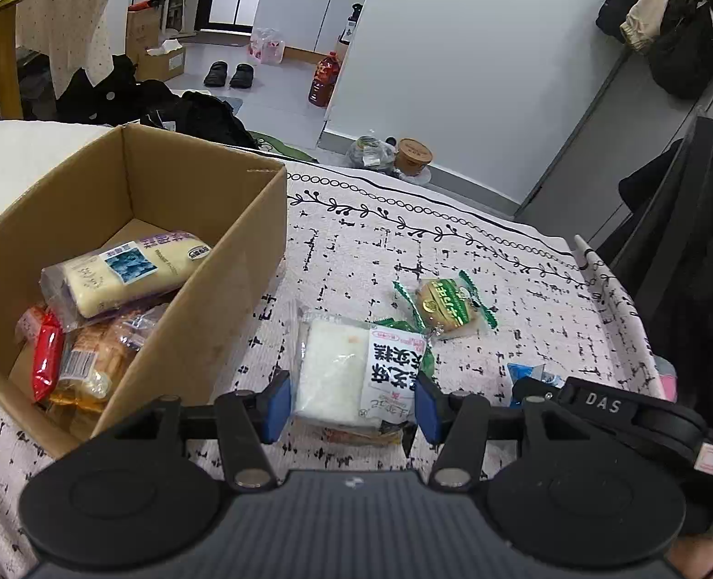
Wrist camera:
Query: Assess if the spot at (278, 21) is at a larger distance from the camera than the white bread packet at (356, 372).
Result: Yes
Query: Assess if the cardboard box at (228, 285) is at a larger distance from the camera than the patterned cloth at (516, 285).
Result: No
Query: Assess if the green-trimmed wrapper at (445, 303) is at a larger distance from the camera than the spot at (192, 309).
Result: Yes
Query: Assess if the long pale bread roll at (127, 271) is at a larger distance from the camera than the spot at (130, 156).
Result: No
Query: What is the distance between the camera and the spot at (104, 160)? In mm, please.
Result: 189 millimeters
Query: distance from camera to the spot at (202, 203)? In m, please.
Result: 0.226 meters
